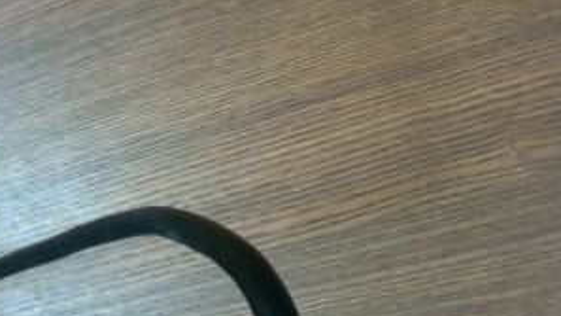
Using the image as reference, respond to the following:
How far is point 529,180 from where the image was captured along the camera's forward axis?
0.232m

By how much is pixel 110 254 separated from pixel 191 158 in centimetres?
5.5

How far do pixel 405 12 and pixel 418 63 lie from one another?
0.022m

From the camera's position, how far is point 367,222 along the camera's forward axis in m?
0.245

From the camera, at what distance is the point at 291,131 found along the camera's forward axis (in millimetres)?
253

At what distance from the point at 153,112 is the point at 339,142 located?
0.267 ft

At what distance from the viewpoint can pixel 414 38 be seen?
24.4 centimetres

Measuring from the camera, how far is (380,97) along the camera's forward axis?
0.806 feet

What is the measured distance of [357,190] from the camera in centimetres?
24.6

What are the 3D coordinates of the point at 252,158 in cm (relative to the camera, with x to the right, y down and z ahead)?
(-1.1, 0.0, 25.6)

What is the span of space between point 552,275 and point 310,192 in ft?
0.322

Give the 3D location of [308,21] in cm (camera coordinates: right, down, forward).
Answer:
(1.2, -5.6, 25.3)

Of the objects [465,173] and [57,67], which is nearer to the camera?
[465,173]

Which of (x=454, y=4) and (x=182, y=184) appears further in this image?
(x=182, y=184)

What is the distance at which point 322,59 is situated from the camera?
251 mm

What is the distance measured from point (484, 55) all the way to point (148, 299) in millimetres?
171

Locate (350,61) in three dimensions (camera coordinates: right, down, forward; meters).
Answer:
(0.029, -0.039, 0.249)

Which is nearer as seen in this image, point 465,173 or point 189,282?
point 465,173

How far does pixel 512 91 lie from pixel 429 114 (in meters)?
0.033

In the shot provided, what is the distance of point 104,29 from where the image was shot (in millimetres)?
273

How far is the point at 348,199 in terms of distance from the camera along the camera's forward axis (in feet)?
0.809
